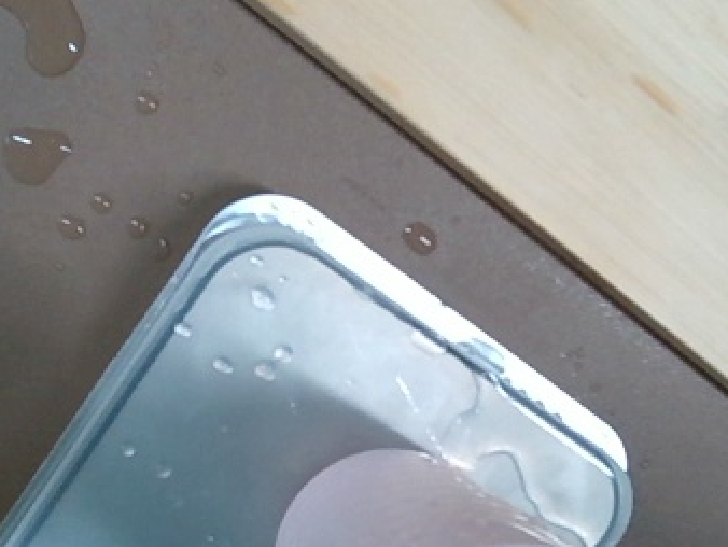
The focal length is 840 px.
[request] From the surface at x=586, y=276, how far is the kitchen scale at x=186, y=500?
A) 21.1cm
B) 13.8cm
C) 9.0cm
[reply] B) 13.8cm
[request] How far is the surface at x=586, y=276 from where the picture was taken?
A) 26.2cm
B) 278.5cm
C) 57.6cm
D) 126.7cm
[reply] A) 26.2cm
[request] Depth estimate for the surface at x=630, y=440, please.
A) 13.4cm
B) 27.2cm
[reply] B) 27.2cm
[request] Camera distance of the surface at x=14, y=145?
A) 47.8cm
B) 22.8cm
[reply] B) 22.8cm
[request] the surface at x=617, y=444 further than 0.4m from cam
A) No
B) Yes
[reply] A) No
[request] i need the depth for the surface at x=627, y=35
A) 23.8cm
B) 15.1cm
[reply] A) 23.8cm
